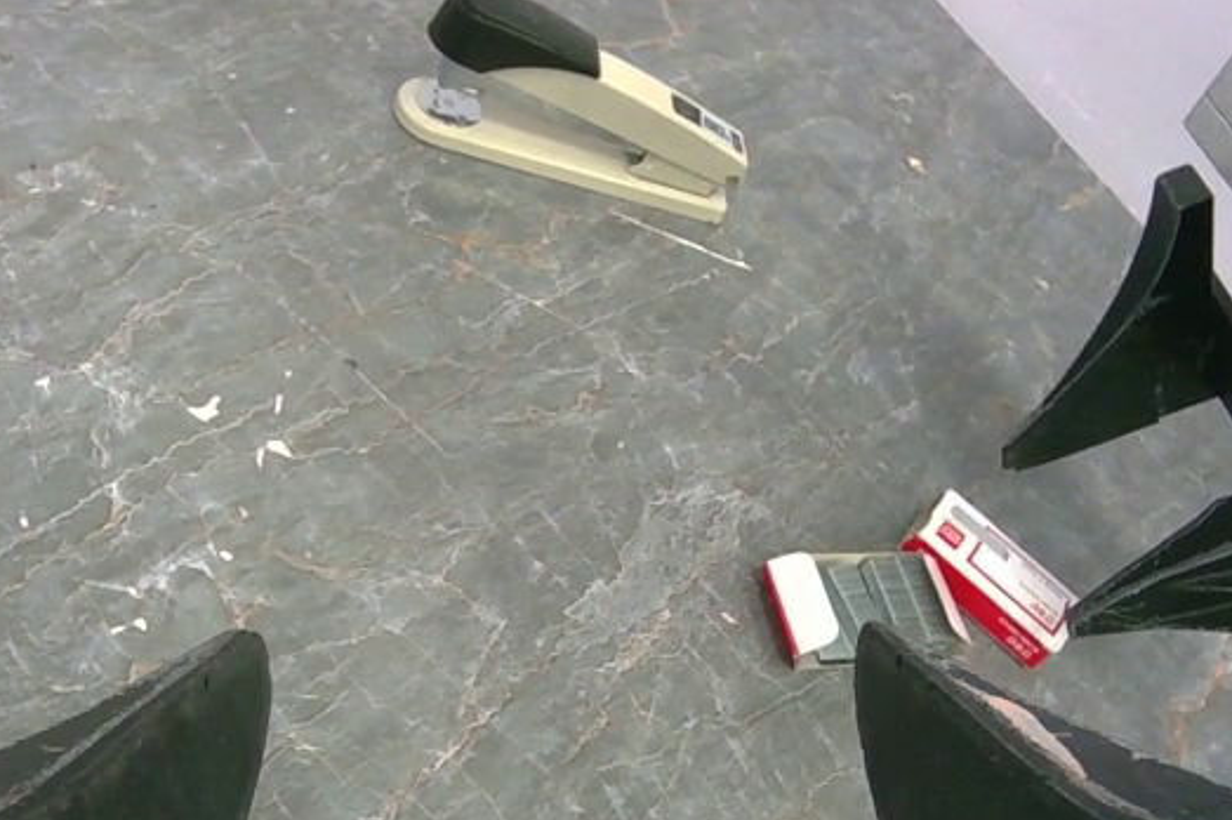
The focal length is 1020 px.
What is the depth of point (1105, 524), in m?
0.46
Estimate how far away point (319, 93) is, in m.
0.41
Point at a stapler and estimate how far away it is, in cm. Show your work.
Pixel: (538, 104)
Edges: (444, 55), (729, 190)
Size in the image = √((729 − 444)² + (190 − 55)²) = 315 px
Real size ≈ 13.7 cm
Distance from the camera = focal length × real size / size in the image = 1020 × 13.7 / 315 = 44.4 cm
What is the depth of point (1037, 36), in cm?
70.6
